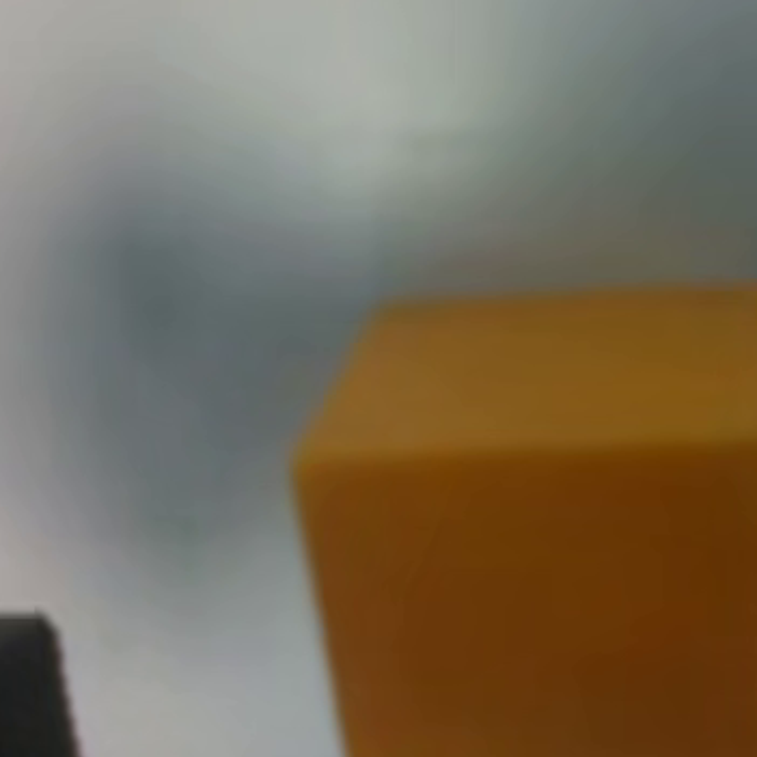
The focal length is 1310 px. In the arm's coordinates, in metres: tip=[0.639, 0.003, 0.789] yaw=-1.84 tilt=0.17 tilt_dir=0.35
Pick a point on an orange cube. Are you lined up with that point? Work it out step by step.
Orange cube: at (563, 544)
Where the gripper would land: (585, 642)
Gap right in the image ~ -0.002 m
Gap up in the image ~ 0.010 m
Image right, in the arm's axes = (cos(yaw), sin(yaw)) = (cos(-1.84), sin(-1.84)) = (-0.266, -0.964)
Image up, in the arm's axes = (-sin(yaw), cos(yaw)) = (0.964, -0.266)
Move = gap right * image right + gap up * image up = -0.002 * (-0.266, -0.964) + 0.010 * (0.964, -0.266) = (0.010, -0.001) m
Goal = tip + move = (0.639, 0.003) + (0.010, -0.001) = (0.649, 0.002) m
Distance to move = sqrt(0.010**2 + (-0.001)**2) = 0.010 m
Lined up (within 0.02 m)? 0.010 < 0.02, so yes
